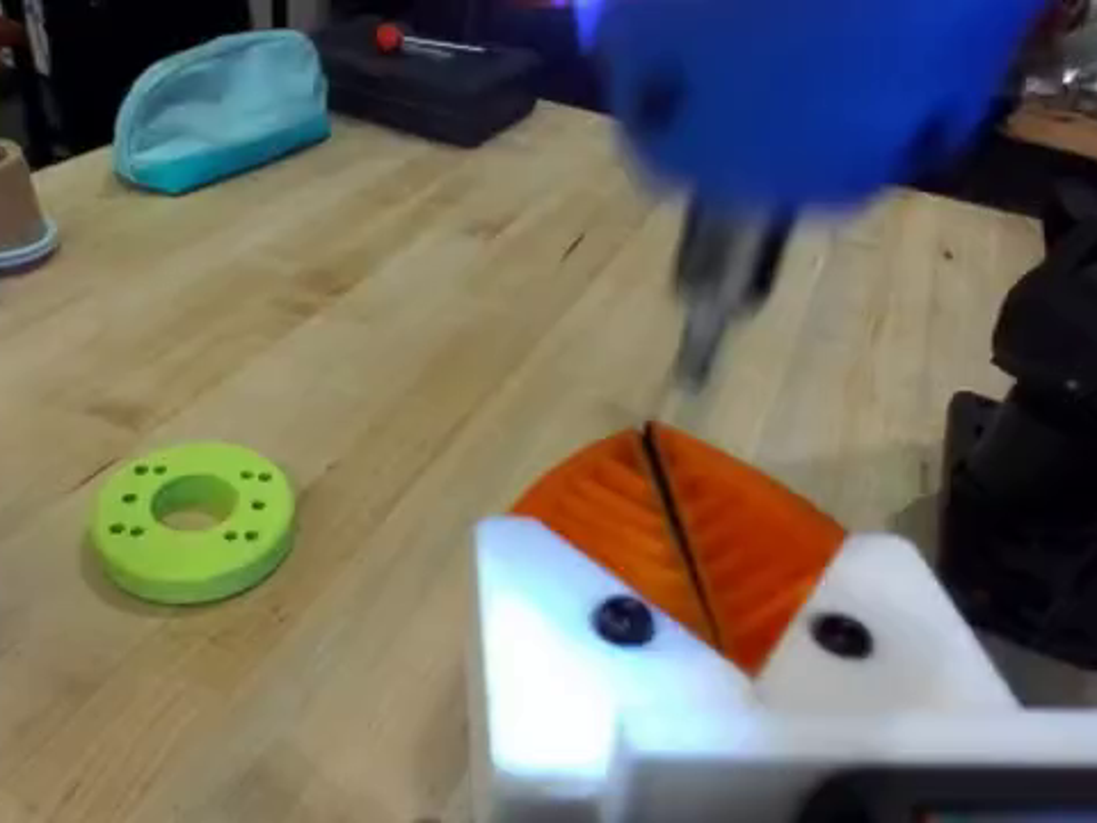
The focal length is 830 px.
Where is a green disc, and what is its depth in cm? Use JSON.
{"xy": [174, 563], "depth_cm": 34.5}
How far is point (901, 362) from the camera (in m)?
0.556
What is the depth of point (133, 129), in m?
0.638
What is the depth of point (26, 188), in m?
0.548
